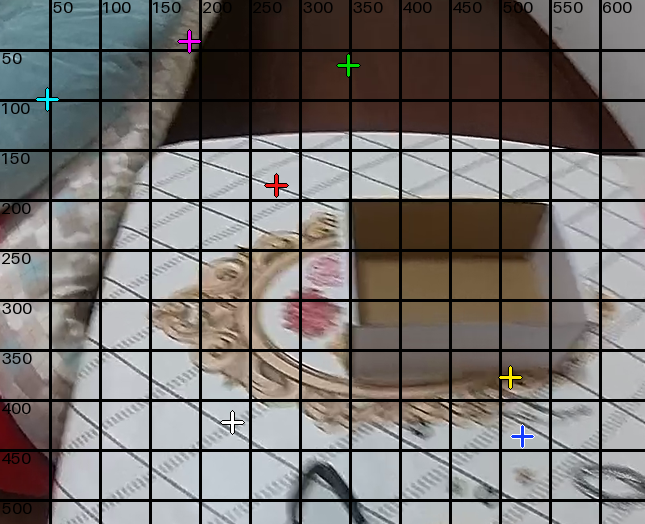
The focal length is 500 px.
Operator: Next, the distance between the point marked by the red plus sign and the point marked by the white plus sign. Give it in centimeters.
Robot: ~25.2 cm
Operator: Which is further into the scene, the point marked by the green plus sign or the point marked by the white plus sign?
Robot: the point marked by the green plus sign
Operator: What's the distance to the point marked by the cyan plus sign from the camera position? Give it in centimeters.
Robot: ~45.8 cm
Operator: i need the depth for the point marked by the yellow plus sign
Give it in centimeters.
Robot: ~35.8 cm
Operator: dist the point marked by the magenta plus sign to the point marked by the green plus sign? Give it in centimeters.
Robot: ~82.0 cm
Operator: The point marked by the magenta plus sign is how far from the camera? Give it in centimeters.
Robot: ~80.6 cm
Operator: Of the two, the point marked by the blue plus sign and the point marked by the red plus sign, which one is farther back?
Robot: the point marked by the red plus sign
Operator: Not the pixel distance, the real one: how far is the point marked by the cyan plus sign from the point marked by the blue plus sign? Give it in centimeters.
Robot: ~55.5 cm
